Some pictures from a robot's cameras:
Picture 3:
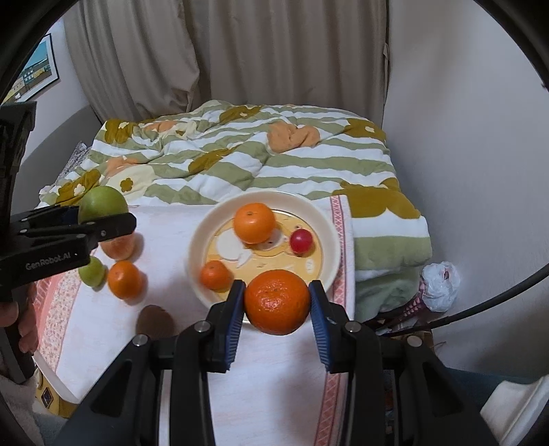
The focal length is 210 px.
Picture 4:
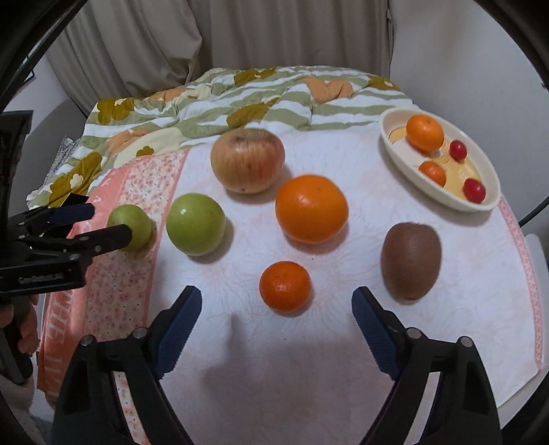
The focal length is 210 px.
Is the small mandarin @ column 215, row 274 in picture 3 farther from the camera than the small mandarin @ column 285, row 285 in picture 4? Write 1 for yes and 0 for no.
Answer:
1
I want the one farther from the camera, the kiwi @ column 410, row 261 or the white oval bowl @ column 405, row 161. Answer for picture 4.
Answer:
white oval bowl
